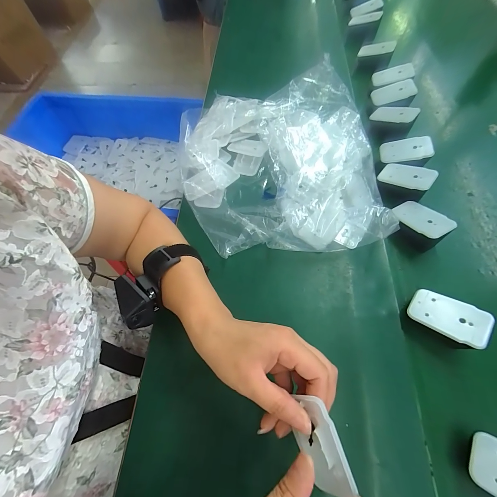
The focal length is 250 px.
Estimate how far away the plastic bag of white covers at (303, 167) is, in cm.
36.7
